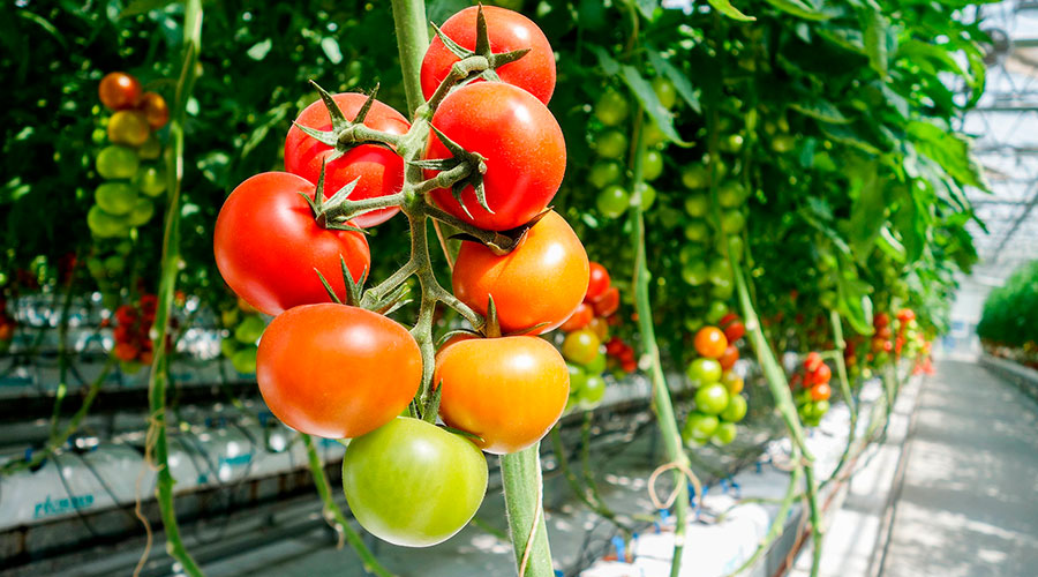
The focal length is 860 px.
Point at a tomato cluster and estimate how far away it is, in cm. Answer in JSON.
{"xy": [486, 279], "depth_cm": 34.8}
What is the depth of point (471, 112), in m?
0.308
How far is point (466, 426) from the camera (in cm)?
34.5
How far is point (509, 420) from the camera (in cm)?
33.6
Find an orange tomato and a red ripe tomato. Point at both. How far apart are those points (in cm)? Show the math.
Orange tomato: pixel (502, 390), depth ≈ 33.4 cm
Red ripe tomato: pixel (337, 369), depth ≈ 29.9 cm
Gap in the image plane ≈ 5.8 cm
Depth gap = 33.4 - 29.9 = 3.5 cm
Straight-line distance = sqrt(gap in the image plane^2 + depth gap^2) = sqrt(5.8^2 + 3.5^2) = 6.8 cm
